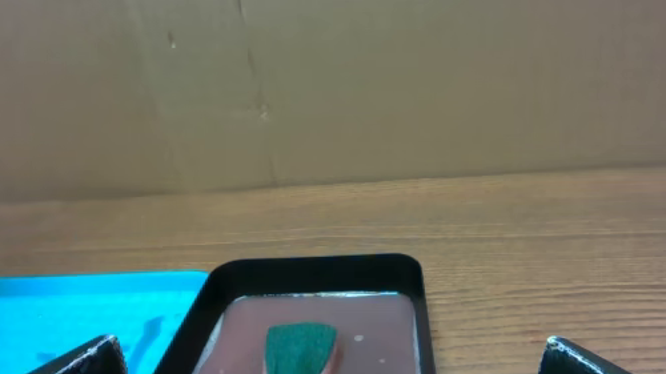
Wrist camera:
Give the depth of the spot at <581, 184> relative to the camera. Measure in cm. No need to be exact. -> roughly 55 cm
From the spot at <32, 297>, how far is the spot at <304, 129>, in cm? No need to be exact. -> roughly 38 cm
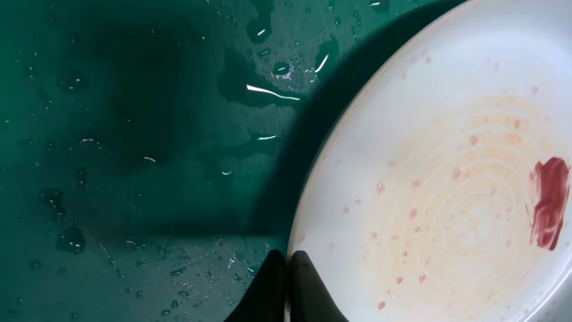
Give the depth of the spot at <221, 150> relative to the camera. Measure in cm. No need to be exact. -> roughly 9 cm
From the spot at <391, 131>, how far is the spot at <111, 171>, in cm? No need to be exact. -> roughly 9 cm
